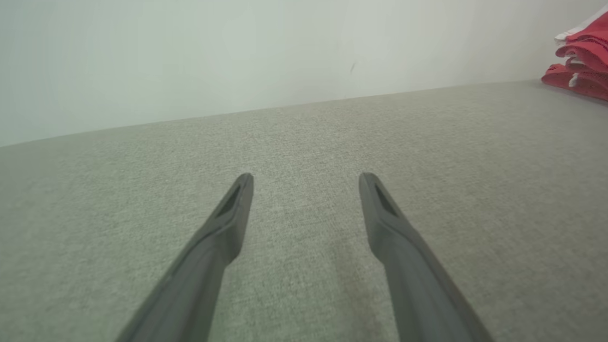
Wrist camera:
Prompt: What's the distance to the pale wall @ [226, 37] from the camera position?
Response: Around 40.7 centimetres.

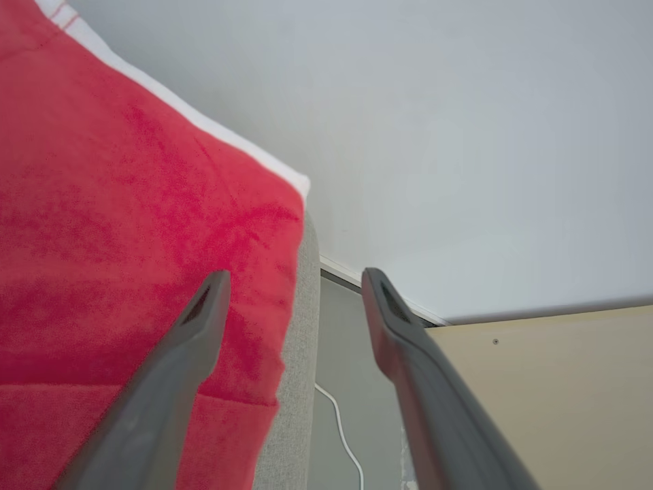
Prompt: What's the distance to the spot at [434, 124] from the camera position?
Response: Around 36.1 centimetres.

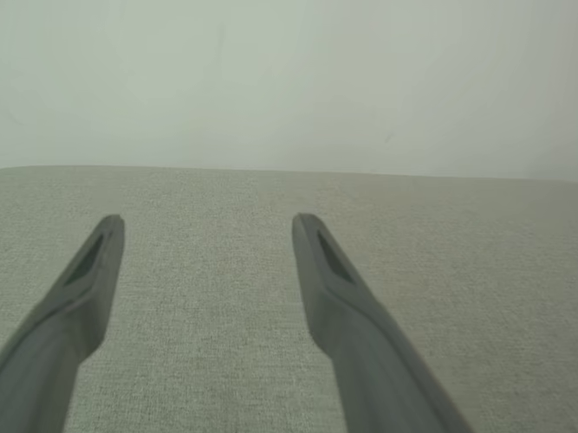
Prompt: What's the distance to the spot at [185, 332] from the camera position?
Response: Around 25.7 centimetres.

